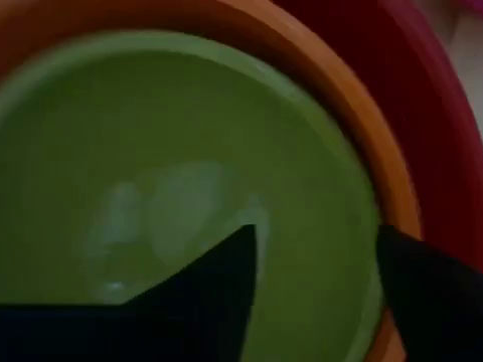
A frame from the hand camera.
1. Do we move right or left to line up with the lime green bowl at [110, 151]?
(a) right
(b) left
(b) left
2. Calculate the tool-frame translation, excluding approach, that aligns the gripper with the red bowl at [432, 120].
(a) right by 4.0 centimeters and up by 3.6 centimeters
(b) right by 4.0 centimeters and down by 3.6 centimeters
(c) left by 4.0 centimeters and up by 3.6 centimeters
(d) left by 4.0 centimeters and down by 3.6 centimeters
(a) right by 4.0 centimeters and up by 3.6 centimeters
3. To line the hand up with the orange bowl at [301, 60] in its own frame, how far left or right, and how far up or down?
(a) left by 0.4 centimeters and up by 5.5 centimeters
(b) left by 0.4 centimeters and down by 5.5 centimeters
(a) left by 0.4 centimeters and up by 5.5 centimeters
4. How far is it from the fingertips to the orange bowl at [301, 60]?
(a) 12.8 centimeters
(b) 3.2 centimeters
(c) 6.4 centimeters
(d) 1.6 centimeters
(c) 6.4 centimeters
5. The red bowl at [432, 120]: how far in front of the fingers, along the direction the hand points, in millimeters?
17 millimeters
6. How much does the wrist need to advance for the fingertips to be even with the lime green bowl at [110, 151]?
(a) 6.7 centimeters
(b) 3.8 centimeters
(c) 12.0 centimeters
(a) 6.7 centimeters
